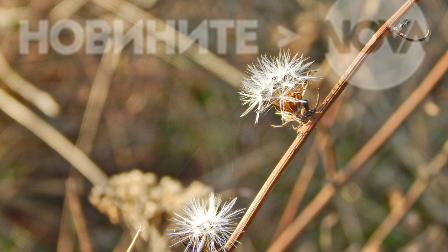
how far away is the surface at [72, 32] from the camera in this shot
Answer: 6.3 in
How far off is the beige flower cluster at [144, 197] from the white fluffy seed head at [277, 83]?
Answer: 3.1 in
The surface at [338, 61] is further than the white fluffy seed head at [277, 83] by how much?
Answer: 2.8 in
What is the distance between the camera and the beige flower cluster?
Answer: 5.7 in
